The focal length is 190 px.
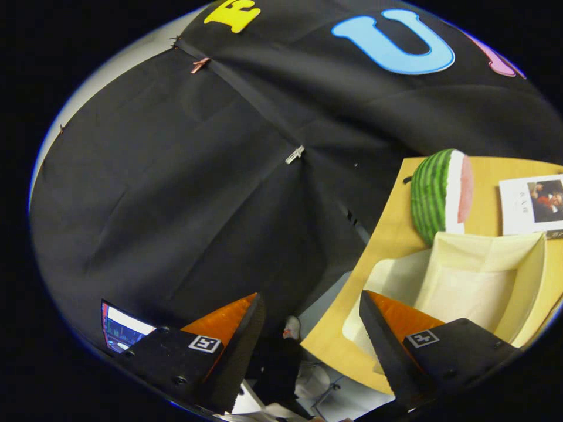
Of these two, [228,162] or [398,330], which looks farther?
[228,162]

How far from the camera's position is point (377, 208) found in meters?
1.065

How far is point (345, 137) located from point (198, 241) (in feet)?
2.623

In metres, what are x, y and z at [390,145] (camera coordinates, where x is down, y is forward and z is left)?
(-0.323, 0.661, -0.436)

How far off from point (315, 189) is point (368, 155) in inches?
13.83

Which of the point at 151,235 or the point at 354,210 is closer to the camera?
the point at 151,235

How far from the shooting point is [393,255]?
0.446m

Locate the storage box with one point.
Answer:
(477, 275)

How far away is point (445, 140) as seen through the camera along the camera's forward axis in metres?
0.471

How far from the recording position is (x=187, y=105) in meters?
0.631

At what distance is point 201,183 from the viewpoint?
0.721 meters

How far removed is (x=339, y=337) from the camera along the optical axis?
0.382 meters

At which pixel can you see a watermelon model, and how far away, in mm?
(435, 196), 331 mm

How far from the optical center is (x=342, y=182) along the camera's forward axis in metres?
1.020

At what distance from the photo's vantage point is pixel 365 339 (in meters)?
0.314

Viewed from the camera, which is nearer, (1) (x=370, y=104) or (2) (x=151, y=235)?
(1) (x=370, y=104)

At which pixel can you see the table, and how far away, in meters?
(394, 234), 0.490 meters

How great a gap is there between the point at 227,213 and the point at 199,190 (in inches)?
6.42

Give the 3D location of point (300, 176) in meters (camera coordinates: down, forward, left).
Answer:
(-0.202, 0.952, -0.092)

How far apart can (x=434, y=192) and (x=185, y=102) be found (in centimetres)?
95.6
